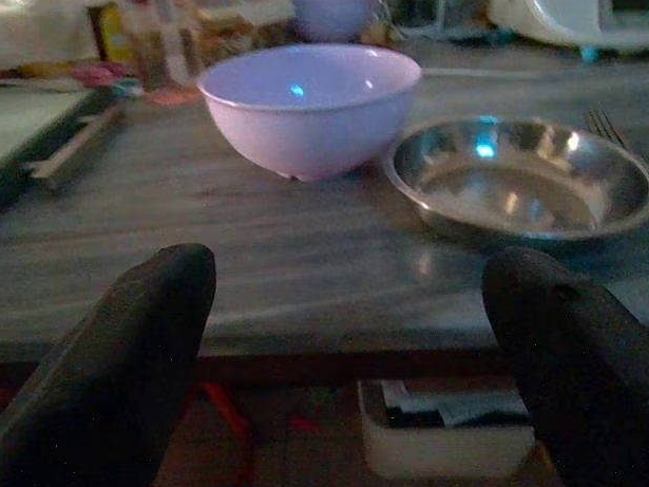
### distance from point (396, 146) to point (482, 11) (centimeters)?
50.6

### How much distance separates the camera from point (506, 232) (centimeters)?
18.6

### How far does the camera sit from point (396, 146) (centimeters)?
25.5

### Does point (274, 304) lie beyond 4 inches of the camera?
Yes.

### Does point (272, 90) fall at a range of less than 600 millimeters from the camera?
Yes.

